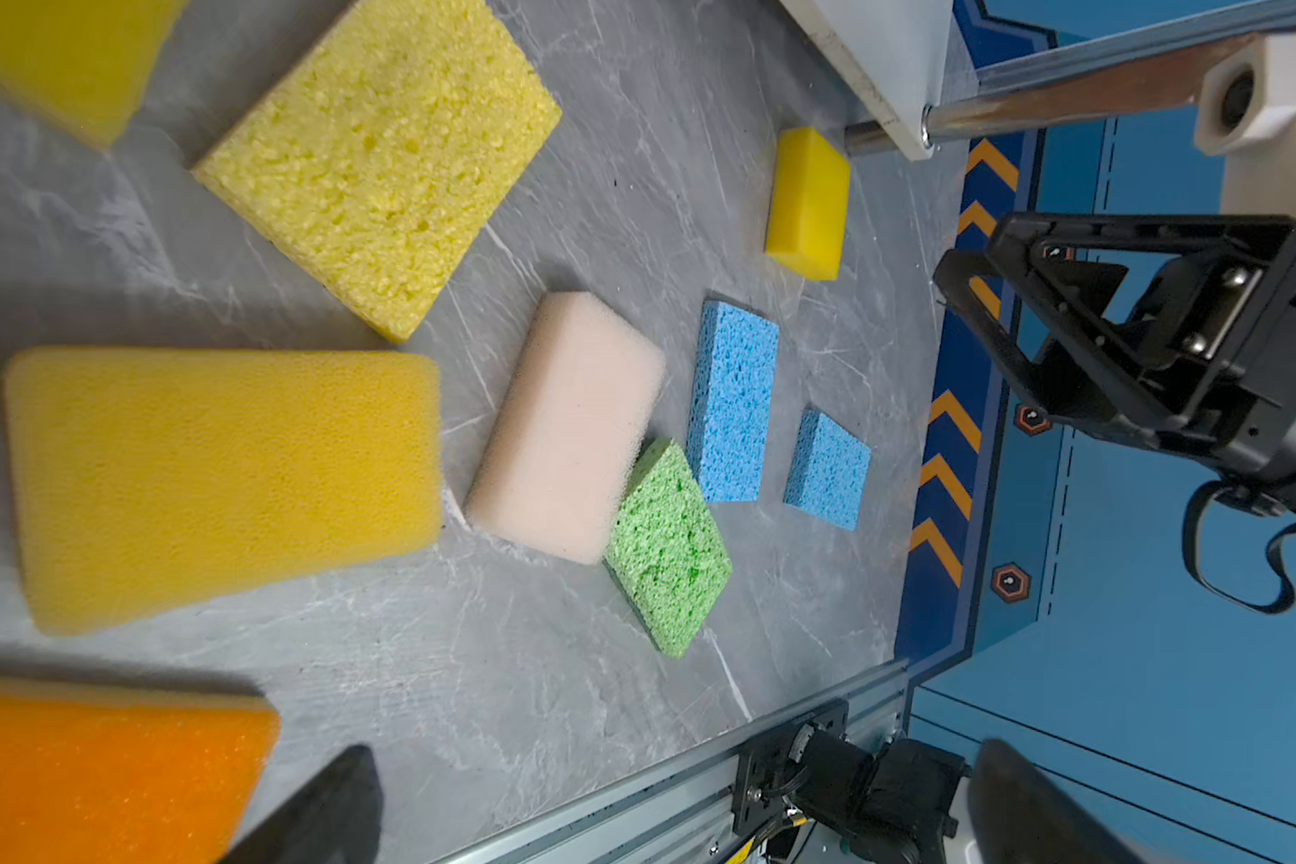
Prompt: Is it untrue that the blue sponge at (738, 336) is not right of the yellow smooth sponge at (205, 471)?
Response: Yes.

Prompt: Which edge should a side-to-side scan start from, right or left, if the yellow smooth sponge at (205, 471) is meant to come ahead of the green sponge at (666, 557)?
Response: Left.

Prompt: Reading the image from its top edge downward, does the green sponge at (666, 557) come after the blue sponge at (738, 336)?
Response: Yes.

